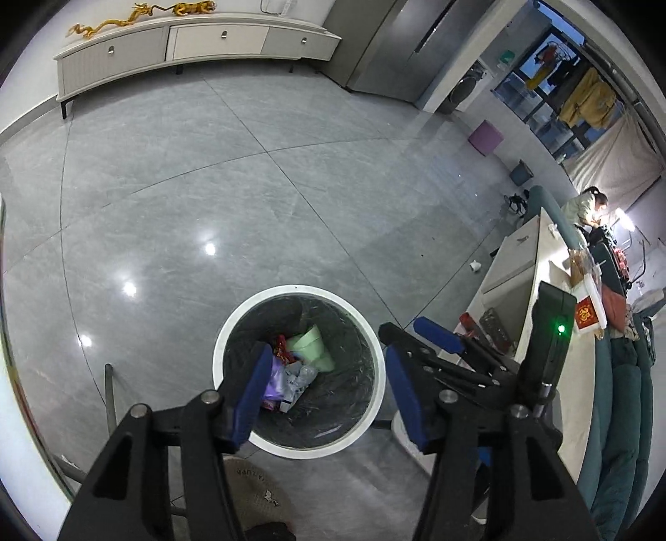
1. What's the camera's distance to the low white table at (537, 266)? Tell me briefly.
19.5 in or so.
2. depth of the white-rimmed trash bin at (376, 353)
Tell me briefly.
Close to 15.2 in.
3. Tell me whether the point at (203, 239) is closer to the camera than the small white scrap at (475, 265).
yes
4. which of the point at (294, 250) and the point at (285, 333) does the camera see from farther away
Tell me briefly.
The point at (294, 250) lies farther out.
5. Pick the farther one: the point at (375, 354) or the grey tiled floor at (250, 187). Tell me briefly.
The grey tiled floor at (250, 187).
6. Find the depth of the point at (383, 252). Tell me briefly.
Maybe 34.8 in.
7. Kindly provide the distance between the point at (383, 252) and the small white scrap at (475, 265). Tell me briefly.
Somewhere around 21.6 in.
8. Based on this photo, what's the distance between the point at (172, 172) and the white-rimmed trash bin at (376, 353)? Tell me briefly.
I'd say 32.2 in.
